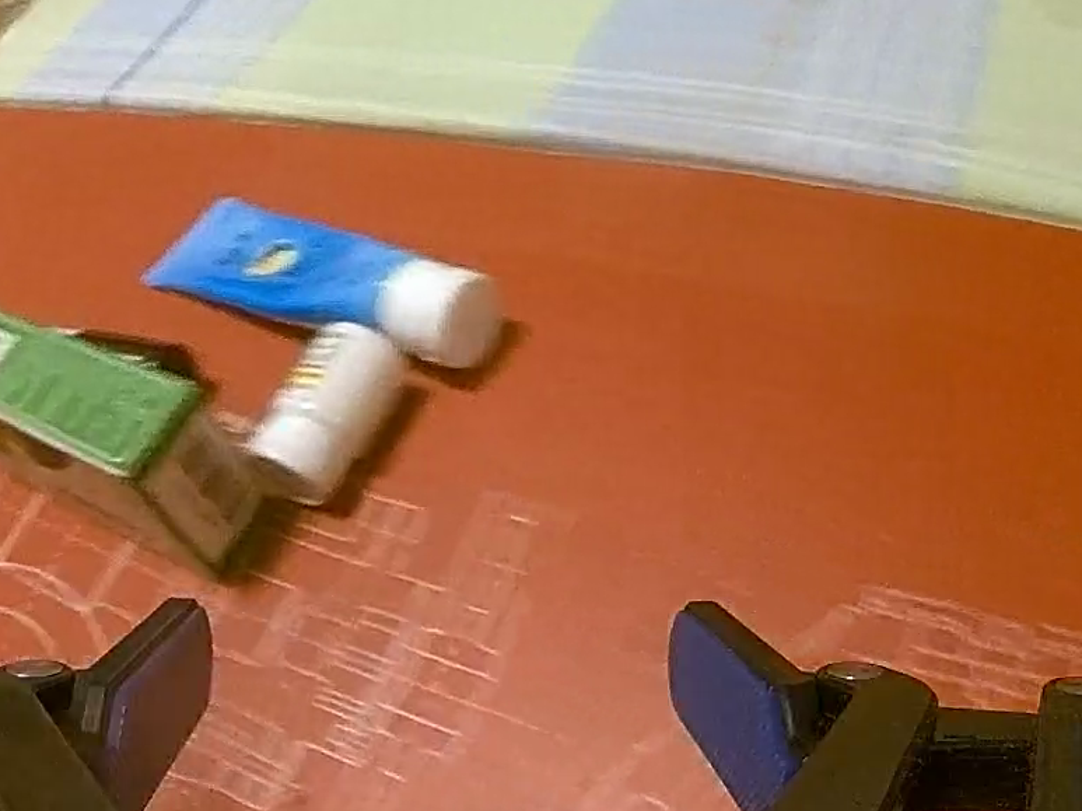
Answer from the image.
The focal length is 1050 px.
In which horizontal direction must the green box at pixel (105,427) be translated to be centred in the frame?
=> Right
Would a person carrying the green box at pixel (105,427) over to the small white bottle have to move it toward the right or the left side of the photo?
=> Right
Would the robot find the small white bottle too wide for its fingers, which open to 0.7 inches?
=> Yes
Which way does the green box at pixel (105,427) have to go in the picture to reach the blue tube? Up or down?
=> Up
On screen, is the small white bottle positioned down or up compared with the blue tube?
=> Down
